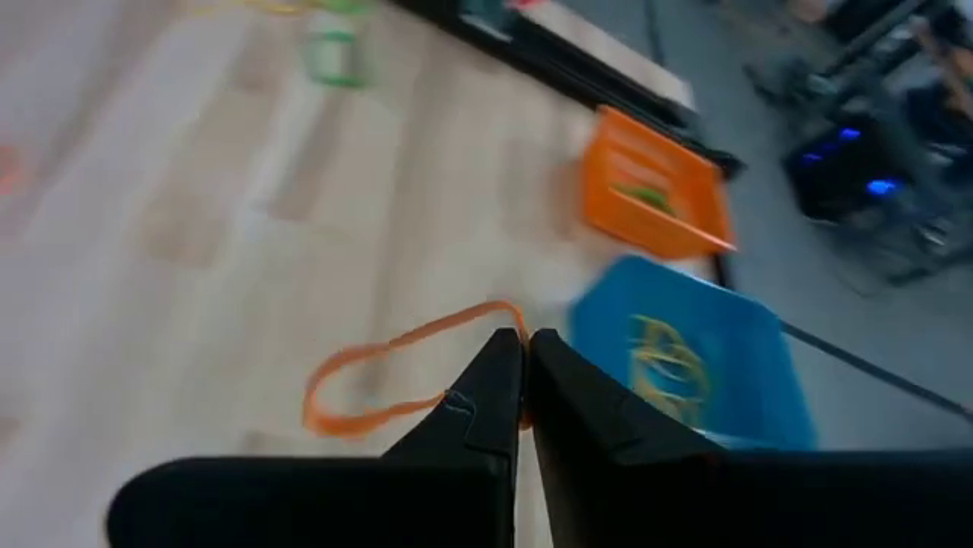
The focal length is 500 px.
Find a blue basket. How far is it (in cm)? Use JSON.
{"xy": [684, 340], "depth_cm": 45.2}
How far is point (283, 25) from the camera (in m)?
0.39
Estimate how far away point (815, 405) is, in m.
2.05
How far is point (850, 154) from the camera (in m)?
2.77
